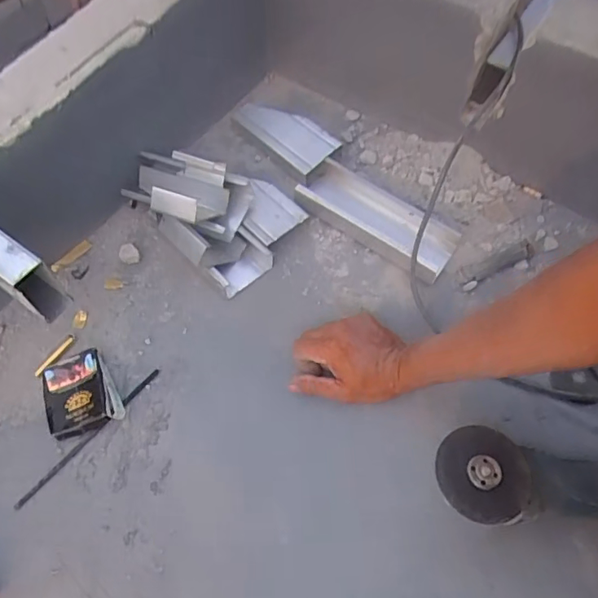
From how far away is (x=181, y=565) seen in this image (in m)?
0.51

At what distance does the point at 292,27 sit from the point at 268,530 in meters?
0.69

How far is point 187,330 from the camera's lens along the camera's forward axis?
24.97 inches

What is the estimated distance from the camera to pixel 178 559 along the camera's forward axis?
20.07 inches

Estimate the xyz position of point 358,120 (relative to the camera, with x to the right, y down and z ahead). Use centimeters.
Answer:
(9.5, -28.5, 83.6)

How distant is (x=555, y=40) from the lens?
0.59 meters

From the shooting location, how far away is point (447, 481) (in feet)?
1.54

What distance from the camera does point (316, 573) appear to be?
0.51 m

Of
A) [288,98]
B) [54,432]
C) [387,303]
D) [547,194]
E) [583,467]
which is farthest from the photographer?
[288,98]

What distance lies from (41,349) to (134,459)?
183 mm

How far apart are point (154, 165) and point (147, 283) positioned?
161mm

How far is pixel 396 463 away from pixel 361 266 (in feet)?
0.84

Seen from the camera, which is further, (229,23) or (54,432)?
(229,23)

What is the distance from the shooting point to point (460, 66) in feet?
3.18

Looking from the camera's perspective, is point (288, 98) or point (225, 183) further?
point (288, 98)

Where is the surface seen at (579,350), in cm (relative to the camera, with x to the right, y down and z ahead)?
(22.3, 4.1, 41.4)

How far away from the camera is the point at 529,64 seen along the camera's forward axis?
609 mm

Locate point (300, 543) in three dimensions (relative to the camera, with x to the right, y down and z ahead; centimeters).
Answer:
(0.1, 24.4, 52.3)

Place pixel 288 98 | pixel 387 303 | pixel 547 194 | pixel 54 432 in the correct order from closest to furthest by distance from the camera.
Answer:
pixel 54 432 → pixel 387 303 → pixel 547 194 → pixel 288 98

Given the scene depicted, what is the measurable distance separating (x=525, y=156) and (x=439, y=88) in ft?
1.18

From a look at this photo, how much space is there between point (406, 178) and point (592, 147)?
0.783 feet

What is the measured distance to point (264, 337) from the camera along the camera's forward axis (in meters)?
0.64

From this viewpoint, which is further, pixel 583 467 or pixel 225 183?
pixel 225 183
